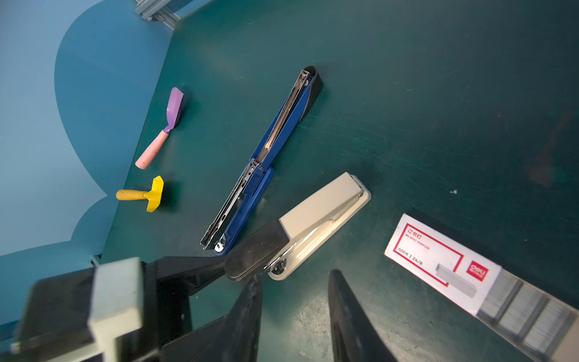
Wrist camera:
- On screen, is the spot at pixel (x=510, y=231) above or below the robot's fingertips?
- The spot at pixel (x=510, y=231) appears above the robot's fingertips in the shot.
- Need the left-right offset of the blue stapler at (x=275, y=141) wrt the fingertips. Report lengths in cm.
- Best guess: 1.8cm to the left.
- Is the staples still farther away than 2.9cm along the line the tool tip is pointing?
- yes
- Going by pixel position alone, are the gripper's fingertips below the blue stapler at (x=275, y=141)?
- Yes.
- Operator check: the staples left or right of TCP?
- Right, that's it.
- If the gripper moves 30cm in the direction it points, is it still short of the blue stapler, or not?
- no
